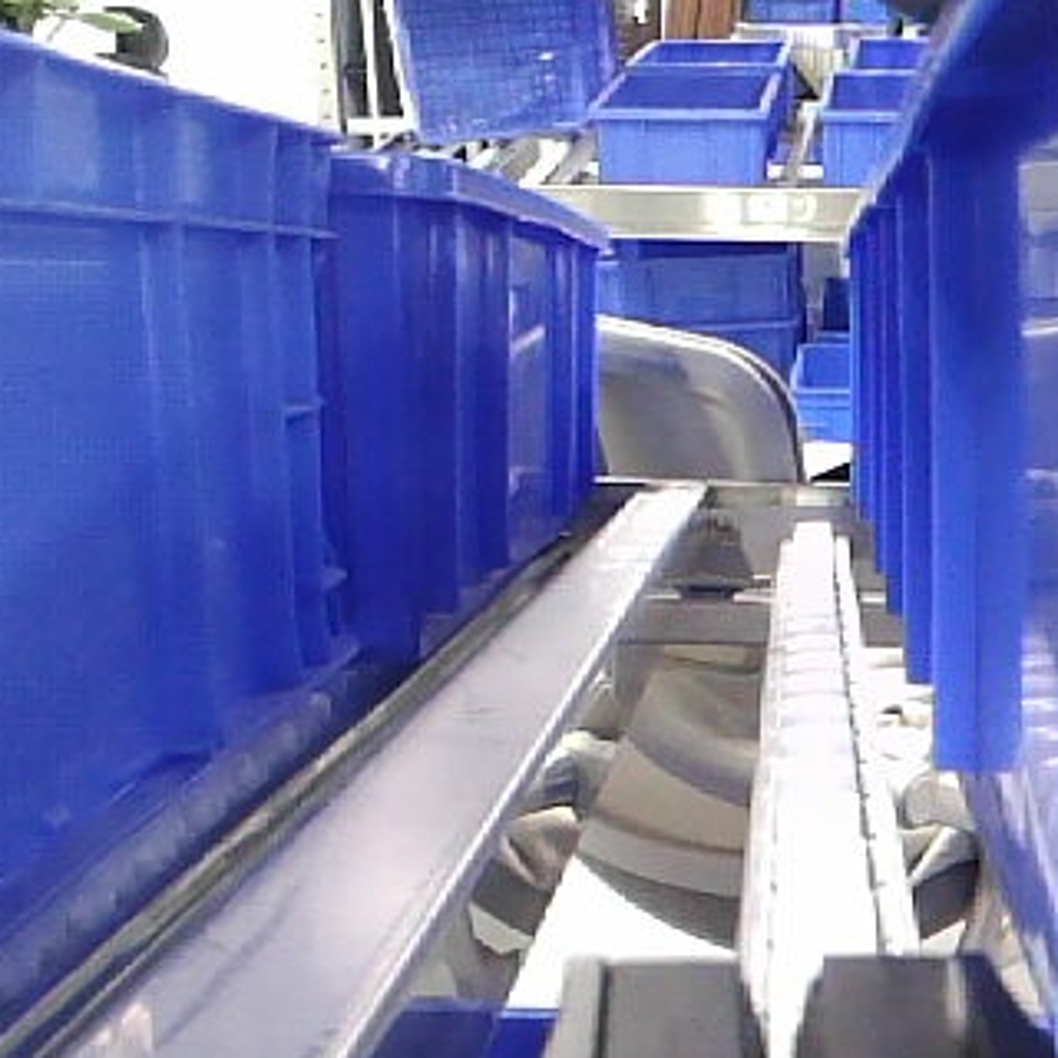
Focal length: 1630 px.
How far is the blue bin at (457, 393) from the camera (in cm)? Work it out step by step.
Physical size ≈ 17.0 cm
Opposite edges: (447, 629), (468, 170)
Size in the image = √((468 - 447)² + (629 - 170)²) = 459 px
Distance = focal length · physical size / size in the image = 1630 · 17.0 / 459 = 60.4 cm
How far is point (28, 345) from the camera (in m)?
0.307
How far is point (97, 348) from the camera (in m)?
0.337
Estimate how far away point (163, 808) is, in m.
0.374
